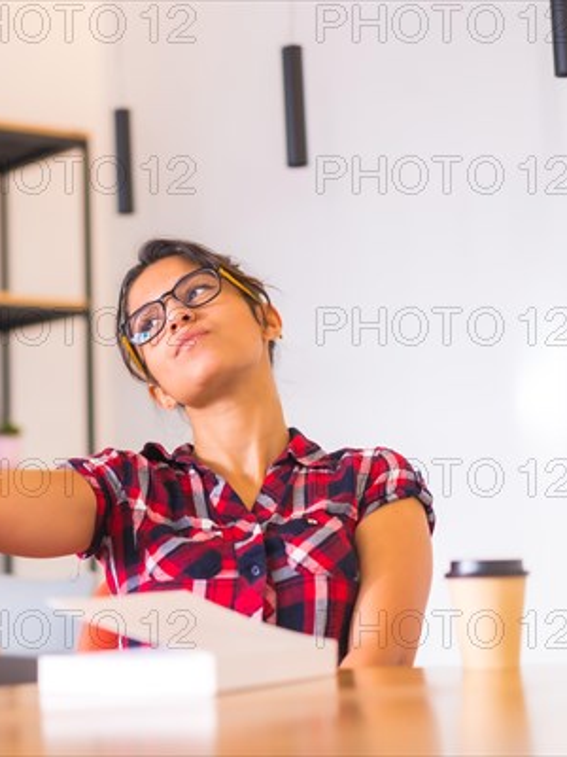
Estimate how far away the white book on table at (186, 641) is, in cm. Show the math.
Edge pixels: (37, 662), (337, 645)
Real size: about 23.3 cm
Size in the image = sqrt((337 - 37)^2 + (662 - 645)^2) = 300 px
Focal length: about 1560 px
Distance = focal length * real size / size in the image = 1560 * 23.3 / 300 = 121.2 cm
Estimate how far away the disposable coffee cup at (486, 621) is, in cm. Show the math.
Edge pixels: (487, 558), (487, 671)
Real size: about 10.3 cm
Size in the image = 671 - 558 = 113 px
Distance = focal length * real size / size in the image = 1560 * 10.3 / 113 = 142.2 cm
